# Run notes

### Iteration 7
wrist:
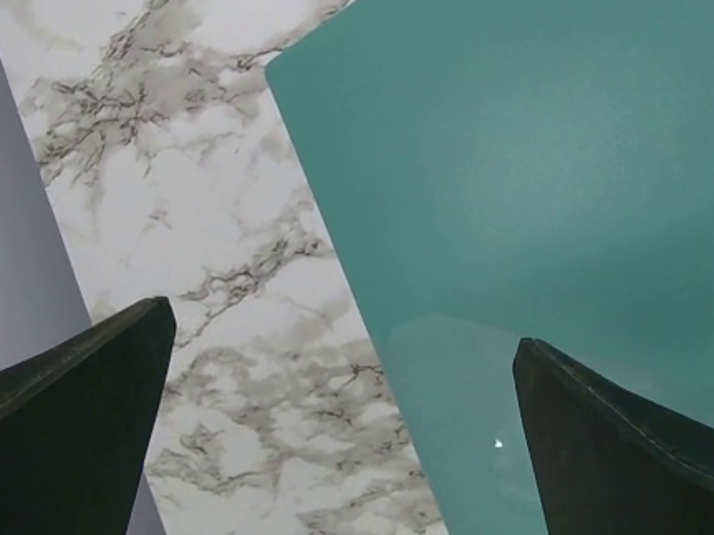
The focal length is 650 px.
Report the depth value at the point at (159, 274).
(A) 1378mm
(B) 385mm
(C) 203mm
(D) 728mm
B
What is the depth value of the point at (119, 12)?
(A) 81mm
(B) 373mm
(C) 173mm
B
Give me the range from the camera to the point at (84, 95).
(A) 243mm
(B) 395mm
B
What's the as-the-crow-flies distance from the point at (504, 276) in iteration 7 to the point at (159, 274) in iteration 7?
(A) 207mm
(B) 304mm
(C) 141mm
A
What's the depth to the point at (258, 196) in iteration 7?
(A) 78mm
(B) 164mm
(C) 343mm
C

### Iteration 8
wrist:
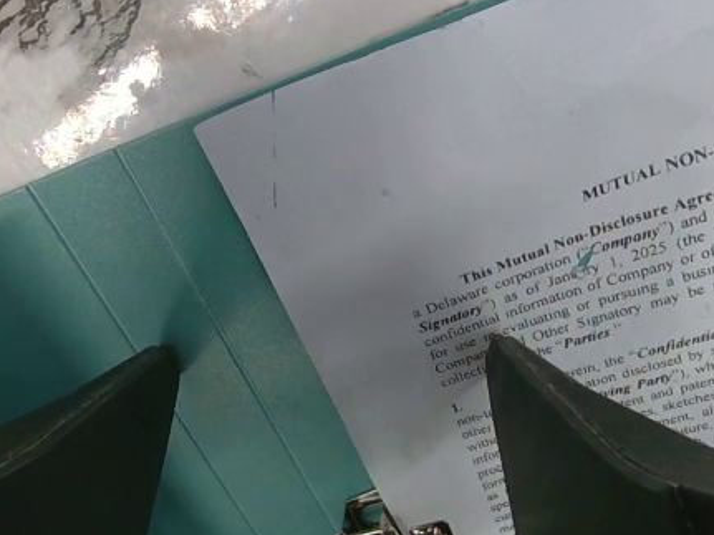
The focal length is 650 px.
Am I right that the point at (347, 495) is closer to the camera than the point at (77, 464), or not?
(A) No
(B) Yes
A
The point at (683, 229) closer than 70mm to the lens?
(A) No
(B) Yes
A
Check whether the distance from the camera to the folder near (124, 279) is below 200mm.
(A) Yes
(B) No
A
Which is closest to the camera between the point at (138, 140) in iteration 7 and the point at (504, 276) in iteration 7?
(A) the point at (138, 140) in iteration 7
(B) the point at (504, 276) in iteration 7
B
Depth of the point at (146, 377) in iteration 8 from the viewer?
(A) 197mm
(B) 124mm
B
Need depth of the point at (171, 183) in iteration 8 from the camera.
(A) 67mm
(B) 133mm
B
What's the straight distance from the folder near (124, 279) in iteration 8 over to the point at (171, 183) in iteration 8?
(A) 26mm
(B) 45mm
A
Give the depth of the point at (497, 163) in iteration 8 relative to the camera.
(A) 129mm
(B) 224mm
A
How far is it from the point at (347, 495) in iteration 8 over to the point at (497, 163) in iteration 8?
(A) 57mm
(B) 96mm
B
